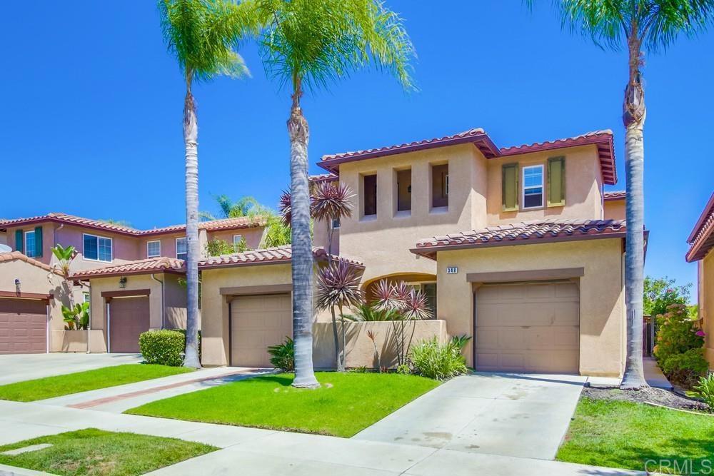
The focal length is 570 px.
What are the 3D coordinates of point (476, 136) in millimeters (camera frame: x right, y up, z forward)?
(3706, 3141, 17578)

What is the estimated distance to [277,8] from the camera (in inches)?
524

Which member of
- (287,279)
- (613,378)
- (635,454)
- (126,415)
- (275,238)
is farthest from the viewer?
(275,238)

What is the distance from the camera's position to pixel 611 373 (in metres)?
13.6

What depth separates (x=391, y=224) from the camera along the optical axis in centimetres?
1920

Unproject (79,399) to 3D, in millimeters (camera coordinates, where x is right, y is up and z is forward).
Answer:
(-6536, -3802, 13367)

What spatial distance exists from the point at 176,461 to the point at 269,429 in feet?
7.25

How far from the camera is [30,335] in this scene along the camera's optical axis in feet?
84.1

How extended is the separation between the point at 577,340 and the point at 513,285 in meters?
2.11

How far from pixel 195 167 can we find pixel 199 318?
7.45 metres

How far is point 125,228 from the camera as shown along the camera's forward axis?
34.4 meters

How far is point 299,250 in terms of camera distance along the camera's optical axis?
13219 millimetres

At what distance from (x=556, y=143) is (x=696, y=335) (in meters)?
6.98

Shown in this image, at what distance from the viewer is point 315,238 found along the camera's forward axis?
2250 cm

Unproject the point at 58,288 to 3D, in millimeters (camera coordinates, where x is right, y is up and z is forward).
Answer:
(-14368, -2443, 27344)

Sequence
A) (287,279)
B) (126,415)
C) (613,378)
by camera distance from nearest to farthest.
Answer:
(126,415)
(613,378)
(287,279)

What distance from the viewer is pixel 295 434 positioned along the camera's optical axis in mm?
9453

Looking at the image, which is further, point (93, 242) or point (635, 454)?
point (93, 242)

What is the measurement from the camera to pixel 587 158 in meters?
18.2

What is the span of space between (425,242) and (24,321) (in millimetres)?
19759

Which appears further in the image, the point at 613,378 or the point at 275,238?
the point at 275,238

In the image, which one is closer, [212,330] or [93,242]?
[212,330]

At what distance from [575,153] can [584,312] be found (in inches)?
254
